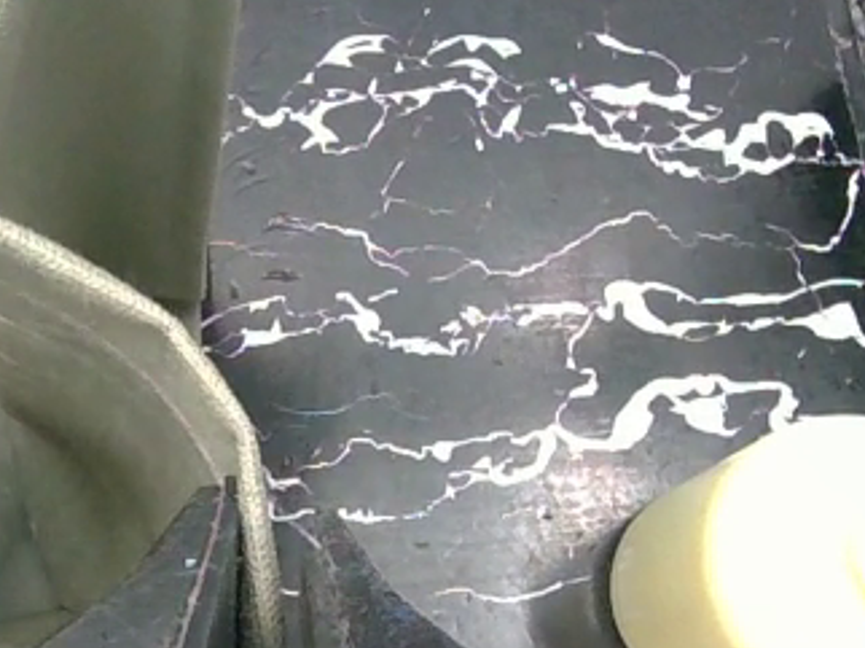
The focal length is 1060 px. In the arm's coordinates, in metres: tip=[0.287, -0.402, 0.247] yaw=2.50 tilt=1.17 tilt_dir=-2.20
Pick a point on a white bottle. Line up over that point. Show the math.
White bottle: at (855, 563)
Where the gripper would land: (271, 531)
Gap right in the picture ~ 0.128 m
Gap up in the picture ~ 0.009 m (measured parallel to the ground, though from here the point appears below the landing spot)
Picture right, in the arm's axes = (cos(yaw), sin(yaw)) = (cos(2.50), sin(2.50)) = (-0.801, 0.598)
Picture up, in the arm's axes = (-sin(yaw), cos(yaw)) = (-0.598, -0.801)
Move = gap right * picture right + gap up * picture up = 0.128 * (-0.801, 0.598) + 0.009 * (-0.598, -0.801) = (-0.108, 0.069) m
New position = tip + move = (0.287, -0.402) + (-0.108, 0.069) = (0.179, -0.333) m
Length of the move = sqrt((-0.108)**2 + 0.069**2) = 0.128 m
Lined up before the move (within 0.02 m)? 0.128 >= 0.02, so no
